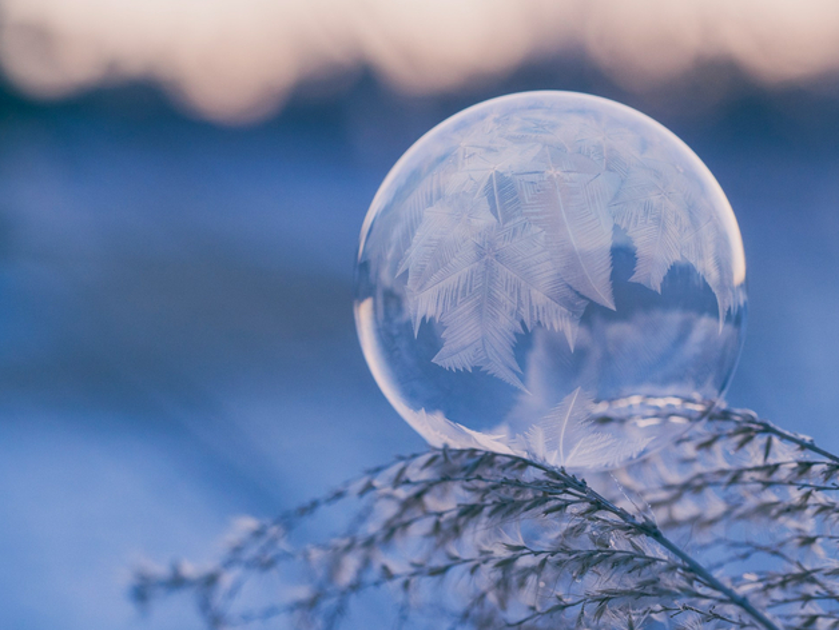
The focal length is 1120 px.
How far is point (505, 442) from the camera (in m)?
0.179
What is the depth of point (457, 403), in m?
0.175
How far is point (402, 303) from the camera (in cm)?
17.8
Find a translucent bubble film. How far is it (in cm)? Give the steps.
Location: (551, 282)
Edges: (358, 255), (743, 311)
Size in the image = √((743 - 358)² + (311 - 255)²) = 389 px
Real size ≈ 6.0 cm
Depth = focal length · real size / size in the image = 1120 · 6.0 / 389 = 17.3 cm
